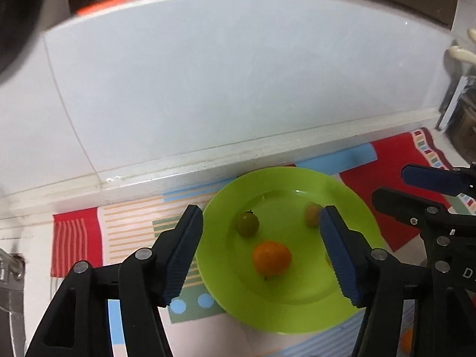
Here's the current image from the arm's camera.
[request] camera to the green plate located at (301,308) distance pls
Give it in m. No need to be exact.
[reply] 0.19m.
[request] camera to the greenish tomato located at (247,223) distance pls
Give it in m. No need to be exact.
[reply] 0.25m.
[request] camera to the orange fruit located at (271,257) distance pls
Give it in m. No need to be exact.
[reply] 0.21m.
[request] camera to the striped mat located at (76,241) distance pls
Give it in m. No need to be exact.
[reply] 0.21m.
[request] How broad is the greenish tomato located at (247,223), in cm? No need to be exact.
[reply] 3cm.
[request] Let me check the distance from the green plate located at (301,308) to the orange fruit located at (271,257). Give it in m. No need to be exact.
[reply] 0.06m.
